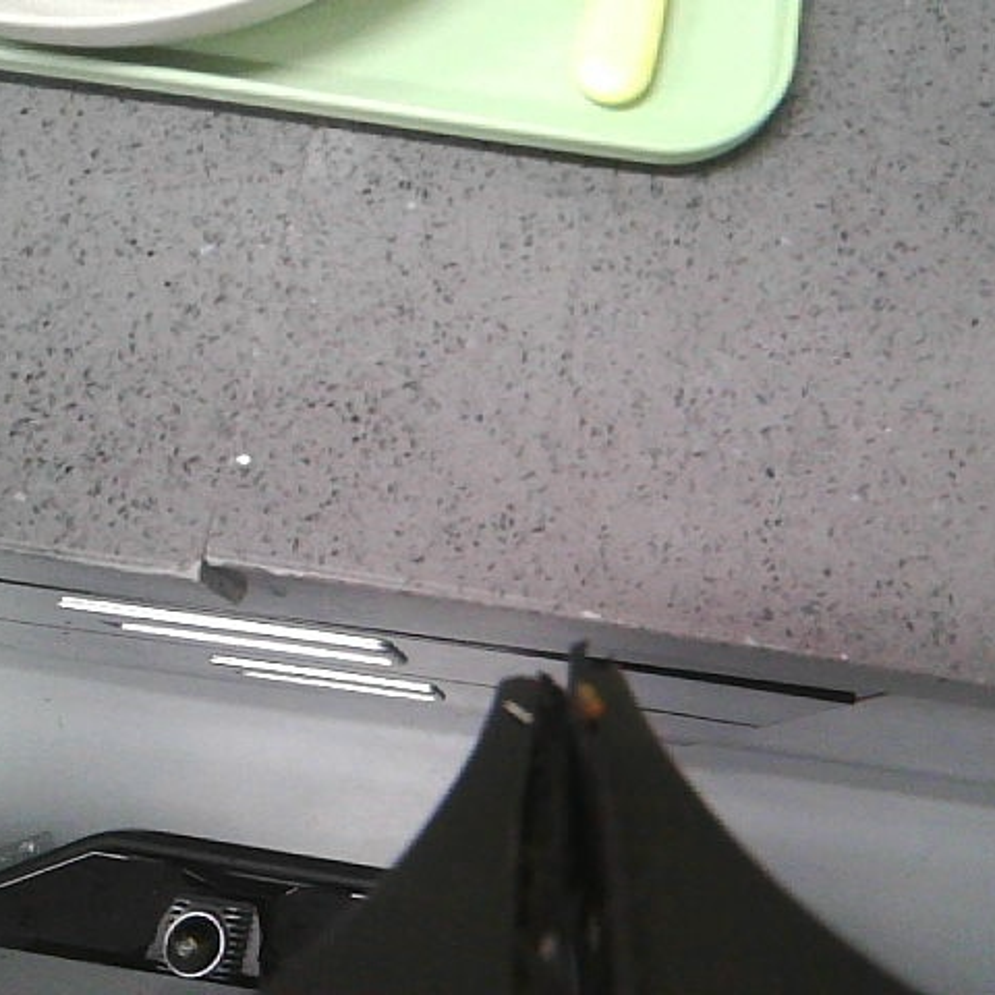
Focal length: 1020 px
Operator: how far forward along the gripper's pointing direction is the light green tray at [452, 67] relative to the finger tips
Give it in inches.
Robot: 8.5 in
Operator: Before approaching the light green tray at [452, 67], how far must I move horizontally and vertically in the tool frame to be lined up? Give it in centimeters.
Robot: 3.1 cm to the left and 7.7 cm up
